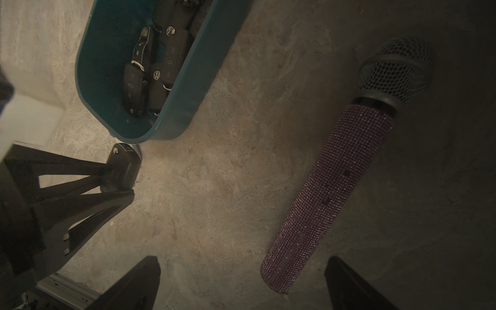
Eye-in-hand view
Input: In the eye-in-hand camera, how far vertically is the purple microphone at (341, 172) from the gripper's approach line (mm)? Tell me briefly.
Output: 13 millimetres up relative to the gripper axis.
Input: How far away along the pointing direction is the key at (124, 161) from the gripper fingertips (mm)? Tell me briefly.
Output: It's 116 millimetres.
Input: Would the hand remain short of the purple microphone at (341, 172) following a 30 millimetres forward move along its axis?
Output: Yes
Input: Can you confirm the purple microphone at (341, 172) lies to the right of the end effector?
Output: Yes
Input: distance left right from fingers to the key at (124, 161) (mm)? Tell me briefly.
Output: From here, 137 millimetres to the left.
